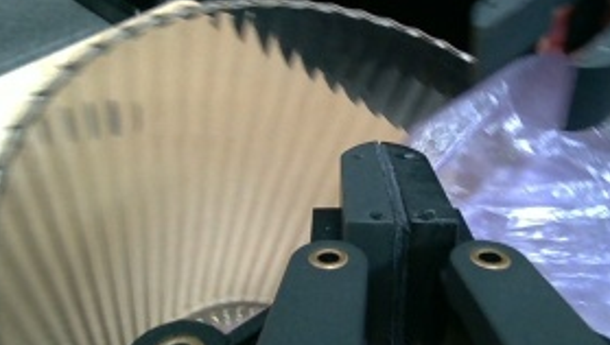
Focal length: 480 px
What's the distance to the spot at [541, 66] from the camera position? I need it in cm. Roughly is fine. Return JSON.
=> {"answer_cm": 15}
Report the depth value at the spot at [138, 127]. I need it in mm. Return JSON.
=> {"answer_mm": 189}
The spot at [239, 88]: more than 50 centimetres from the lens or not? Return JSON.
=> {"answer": false}
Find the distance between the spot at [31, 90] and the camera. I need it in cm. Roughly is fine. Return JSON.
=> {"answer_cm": 46}
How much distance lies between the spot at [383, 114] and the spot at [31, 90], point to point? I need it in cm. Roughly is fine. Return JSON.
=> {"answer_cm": 38}
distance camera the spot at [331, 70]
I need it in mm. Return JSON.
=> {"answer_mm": 220}
